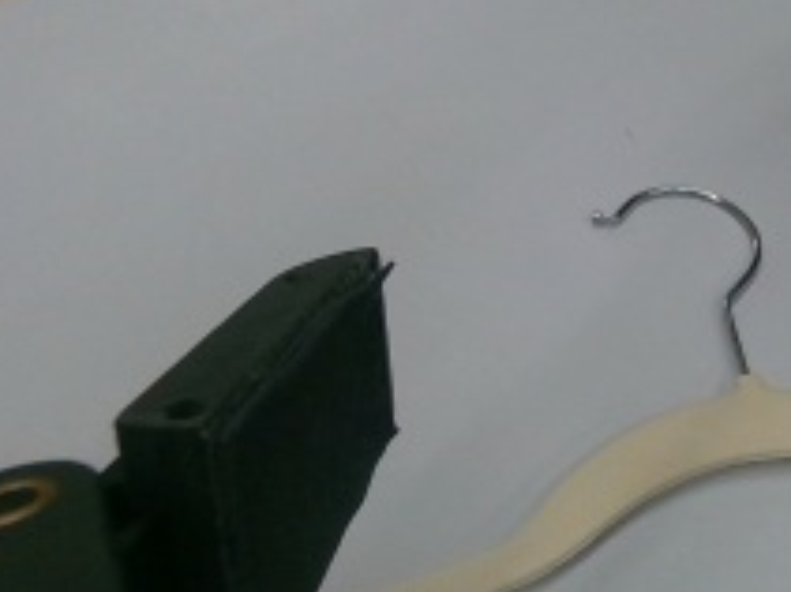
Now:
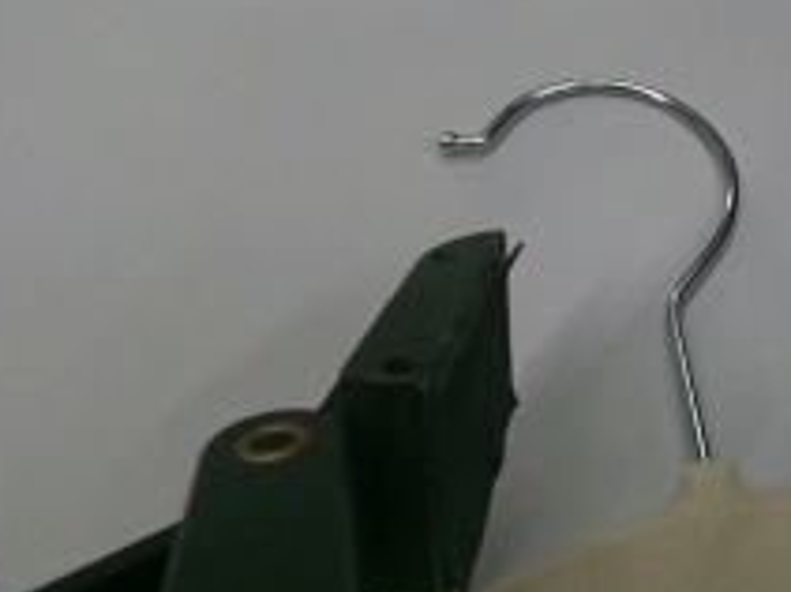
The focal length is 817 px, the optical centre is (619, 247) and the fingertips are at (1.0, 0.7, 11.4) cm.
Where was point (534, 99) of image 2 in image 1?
[648, 194]
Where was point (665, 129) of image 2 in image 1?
[717, 213]
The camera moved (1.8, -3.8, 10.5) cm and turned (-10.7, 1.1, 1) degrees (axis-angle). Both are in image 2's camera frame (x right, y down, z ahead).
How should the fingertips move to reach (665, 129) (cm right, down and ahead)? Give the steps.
Same point in image 1: (717, 213)
Lens distortion: small
Corrected for the turn = (717, 213) rotated by (10.7, -1.1, -1) degrees = (701, 56)
Disparity in y = 56 - 129 = -73 px
Pixels from centre = 56 - 247 = -191 px
Depth = (focal length * move down - pixels from centre * move ahead) / disparity = (817 * (-3.8) - (-191) * 10.5) / (-73) = (-3104.6 - (-2005.5)) / (-73) = -1099.1 / (-73) = 15.1 cm
Right of the camera = (x - centre x) * depth / focal length = (665 - 619) * 15.1 / 817 = 0.9 cm
Down from the camera = (y - centre y) * depth / focal length = (129 - 247) * 15.1 / 817 = -2.2 cm
Offset = (right, down, depth) - fingertips = (0.9, -2.2, 15.1) - (1.0, 0.7, 11.4) = (-0.1, -2.9, 3.7) cm
Between the fingers? no
